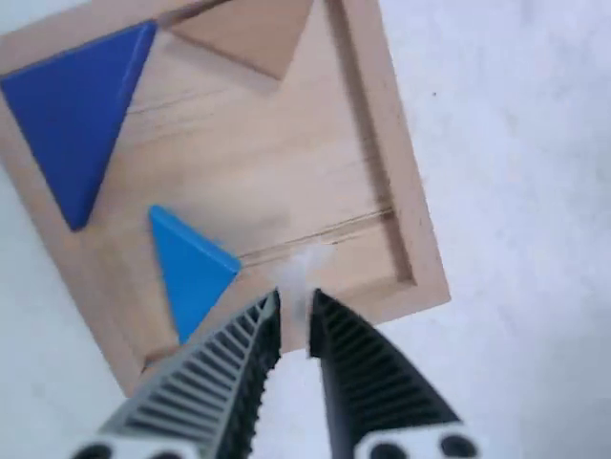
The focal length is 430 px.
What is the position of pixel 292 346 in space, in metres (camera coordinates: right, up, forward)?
(-0.005, -0.043, 0.159)

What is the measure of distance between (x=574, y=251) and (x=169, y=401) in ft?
0.478

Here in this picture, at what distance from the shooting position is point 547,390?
0.557ft

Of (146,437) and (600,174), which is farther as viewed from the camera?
(600,174)

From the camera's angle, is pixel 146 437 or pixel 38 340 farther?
pixel 38 340

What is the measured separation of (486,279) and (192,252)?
105 millimetres

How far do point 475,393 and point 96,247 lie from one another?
15.1 centimetres

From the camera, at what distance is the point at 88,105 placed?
0.131m

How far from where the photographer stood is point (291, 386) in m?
0.166

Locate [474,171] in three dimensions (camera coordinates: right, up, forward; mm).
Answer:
(57, 20, 148)

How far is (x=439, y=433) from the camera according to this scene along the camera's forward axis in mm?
76

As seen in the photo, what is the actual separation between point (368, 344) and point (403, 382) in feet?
0.047

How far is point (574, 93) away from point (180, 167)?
0.433 feet

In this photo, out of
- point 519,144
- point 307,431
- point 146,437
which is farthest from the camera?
point 307,431

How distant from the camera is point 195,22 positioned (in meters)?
0.130

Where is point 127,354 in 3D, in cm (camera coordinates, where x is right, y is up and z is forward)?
(-6.3, -4.3, 15.2)

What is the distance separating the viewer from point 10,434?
0.169m

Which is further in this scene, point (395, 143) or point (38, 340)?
point (38, 340)

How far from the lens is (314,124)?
141mm

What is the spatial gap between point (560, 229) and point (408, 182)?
0.197 ft

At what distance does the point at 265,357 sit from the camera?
11.0cm

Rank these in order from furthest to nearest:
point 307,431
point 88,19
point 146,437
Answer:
point 307,431
point 88,19
point 146,437

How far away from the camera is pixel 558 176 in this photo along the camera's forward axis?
14.9 centimetres
